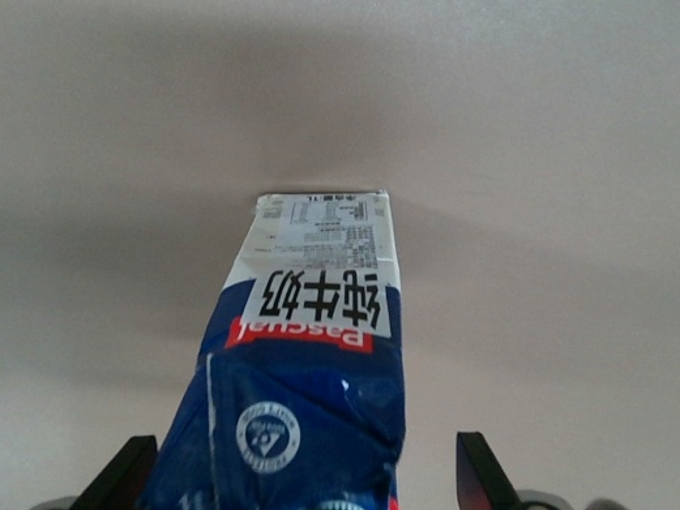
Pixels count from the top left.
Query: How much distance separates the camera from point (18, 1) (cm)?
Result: Roughly 25.4 cm.
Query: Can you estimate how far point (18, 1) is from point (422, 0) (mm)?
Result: Roughly 203 mm.
